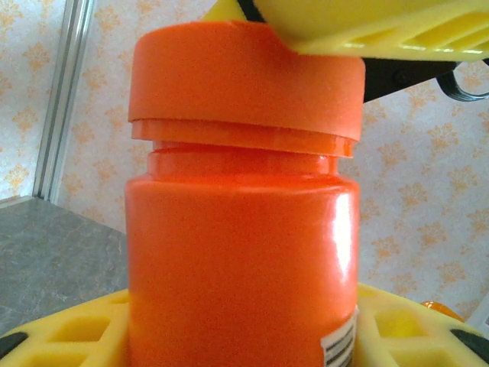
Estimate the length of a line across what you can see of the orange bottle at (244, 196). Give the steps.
True size ≈ 4.4 cm
Opposite edges: (126, 192), (358, 200)
Size in the image = sqrt((358 - 126)^2 + (200 - 192)^2) = 232 px
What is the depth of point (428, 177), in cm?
59.2
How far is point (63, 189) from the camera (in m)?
0.708
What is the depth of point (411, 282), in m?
0.636
